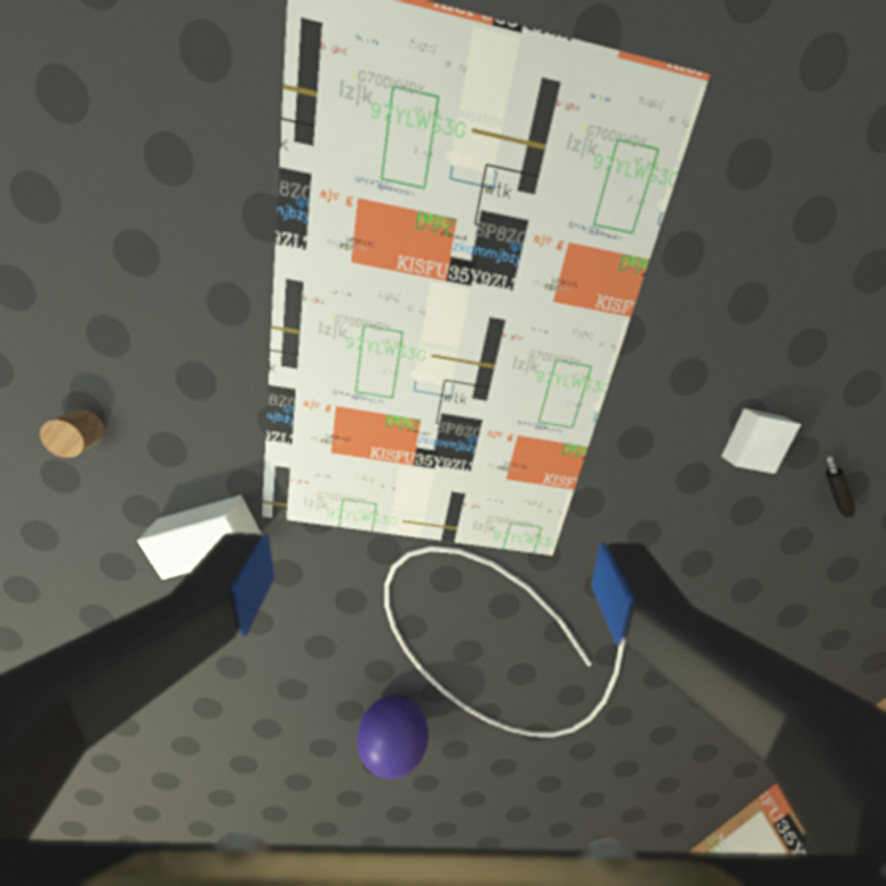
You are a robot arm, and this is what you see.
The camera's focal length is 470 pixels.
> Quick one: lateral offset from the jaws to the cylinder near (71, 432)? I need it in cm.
21.6 to the left
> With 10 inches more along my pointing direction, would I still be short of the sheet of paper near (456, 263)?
no
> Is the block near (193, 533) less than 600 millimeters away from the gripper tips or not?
yes
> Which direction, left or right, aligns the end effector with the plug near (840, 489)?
right
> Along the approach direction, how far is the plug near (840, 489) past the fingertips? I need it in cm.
19.9
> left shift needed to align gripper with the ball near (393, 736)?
yes
